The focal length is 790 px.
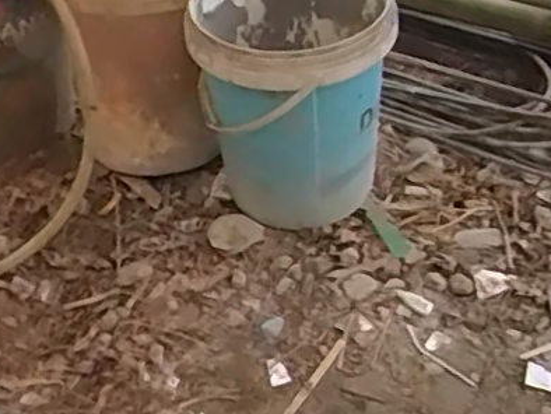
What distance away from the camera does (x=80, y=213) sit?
1.375 metres

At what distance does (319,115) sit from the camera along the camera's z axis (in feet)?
3.778

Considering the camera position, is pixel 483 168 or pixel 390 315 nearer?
pixel 390 315

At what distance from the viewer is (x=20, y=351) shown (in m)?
1.163

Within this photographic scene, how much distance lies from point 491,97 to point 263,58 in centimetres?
59.4

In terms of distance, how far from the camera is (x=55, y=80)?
149.8 centimetres

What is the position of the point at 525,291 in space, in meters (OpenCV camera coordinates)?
(0.380, 0.128, 1.199)

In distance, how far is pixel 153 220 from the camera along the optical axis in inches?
53.18

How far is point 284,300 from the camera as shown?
1.216m

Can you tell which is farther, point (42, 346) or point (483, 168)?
point (483, 168)

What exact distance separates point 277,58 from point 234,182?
363mm

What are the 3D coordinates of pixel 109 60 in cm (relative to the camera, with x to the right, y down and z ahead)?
(-26.9, -23.7, 126.7)

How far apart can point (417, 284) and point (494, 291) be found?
11.6 centimetres

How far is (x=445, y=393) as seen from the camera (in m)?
1.082

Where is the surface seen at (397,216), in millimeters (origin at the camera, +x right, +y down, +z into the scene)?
(209, 15, 1343)

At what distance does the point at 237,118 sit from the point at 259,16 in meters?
0.230

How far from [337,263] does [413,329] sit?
17.1 cm

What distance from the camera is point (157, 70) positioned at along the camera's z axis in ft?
4.173

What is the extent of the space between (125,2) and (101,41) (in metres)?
0.077

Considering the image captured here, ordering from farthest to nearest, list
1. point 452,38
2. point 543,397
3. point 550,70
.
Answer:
point 452,38, point 550,70, point 543,397

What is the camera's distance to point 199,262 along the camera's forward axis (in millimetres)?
1270

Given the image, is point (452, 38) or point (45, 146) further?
point (452, 38)

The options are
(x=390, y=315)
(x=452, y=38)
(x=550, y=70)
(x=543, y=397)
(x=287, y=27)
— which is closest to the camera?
(x=543, y=397)
